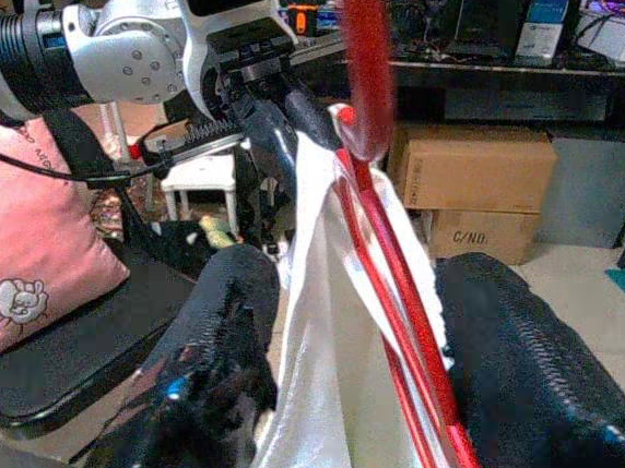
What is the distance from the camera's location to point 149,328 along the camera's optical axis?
0.811m

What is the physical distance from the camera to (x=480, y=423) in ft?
0.235

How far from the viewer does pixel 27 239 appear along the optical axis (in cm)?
75.2

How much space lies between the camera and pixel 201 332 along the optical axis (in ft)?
0.216

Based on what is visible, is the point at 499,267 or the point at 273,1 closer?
the point at 499,267

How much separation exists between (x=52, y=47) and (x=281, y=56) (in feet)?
0.470

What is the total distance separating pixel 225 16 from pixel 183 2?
20mm

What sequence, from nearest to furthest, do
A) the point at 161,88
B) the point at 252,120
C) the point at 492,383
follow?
the point at 492,383 < the point at 252,120 < the point at 161,88

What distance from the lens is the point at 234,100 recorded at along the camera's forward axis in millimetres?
210

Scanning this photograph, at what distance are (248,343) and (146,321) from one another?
822mm

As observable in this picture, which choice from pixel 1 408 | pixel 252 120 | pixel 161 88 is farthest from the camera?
pixel 1 408

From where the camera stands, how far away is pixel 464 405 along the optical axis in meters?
0.077

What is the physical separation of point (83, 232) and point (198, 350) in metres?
0.853

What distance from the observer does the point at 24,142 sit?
0.765 m

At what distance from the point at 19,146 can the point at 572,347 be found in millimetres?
898

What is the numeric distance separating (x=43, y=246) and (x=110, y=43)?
0.636 m

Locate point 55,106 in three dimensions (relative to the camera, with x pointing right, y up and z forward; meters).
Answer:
(-0.163, 0.081, 0.277)

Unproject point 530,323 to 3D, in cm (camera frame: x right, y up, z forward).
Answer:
(3.3, -1.4, 6.6)

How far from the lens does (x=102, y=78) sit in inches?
10.39

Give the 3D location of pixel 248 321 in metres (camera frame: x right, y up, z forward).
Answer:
(-0.011, -0.014, 0.073)

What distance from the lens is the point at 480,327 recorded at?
7.4cm

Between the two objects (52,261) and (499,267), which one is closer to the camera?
(499,267)

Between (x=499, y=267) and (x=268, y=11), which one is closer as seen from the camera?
(x=499, y=267)
